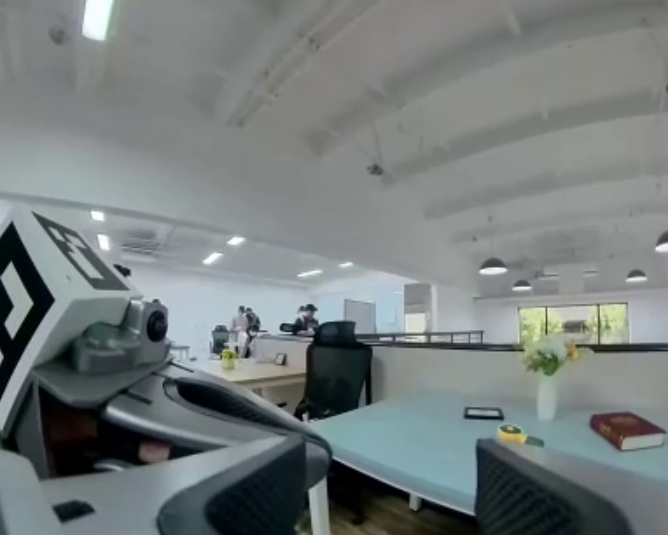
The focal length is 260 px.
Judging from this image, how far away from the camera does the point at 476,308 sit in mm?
5985

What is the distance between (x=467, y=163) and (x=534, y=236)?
2.95m

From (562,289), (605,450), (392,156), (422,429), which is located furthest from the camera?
(562,289)

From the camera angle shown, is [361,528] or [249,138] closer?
[361,528]

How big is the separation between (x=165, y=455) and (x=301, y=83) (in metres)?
3.33

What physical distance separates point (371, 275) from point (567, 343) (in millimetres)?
5351

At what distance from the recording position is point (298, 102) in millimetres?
2952

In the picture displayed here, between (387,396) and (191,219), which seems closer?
(387,396)

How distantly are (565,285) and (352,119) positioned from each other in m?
5.88

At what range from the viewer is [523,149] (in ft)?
10.38

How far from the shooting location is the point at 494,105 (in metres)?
2.68

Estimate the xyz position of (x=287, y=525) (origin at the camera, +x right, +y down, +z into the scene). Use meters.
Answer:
(-0.020, 0.083, 0.064)

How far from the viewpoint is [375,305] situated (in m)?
5.84

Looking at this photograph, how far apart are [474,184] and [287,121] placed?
10.411 feet

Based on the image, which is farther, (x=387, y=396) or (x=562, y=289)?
(x=562, y=289)

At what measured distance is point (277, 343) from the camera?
2.65 metres

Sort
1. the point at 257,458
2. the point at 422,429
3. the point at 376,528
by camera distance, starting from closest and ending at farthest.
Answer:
1. the point at 257,458
2. the point at 422,429
3. the point at 376,528

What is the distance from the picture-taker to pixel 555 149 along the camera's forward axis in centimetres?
293.8

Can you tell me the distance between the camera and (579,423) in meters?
0.55

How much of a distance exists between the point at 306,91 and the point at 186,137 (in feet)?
4.55

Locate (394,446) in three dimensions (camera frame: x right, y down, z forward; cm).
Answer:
(15.9, 51.4, 63.5)

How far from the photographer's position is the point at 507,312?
18.084 ft

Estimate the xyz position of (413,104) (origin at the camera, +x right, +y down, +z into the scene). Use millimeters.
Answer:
(829, -1907, 2780)
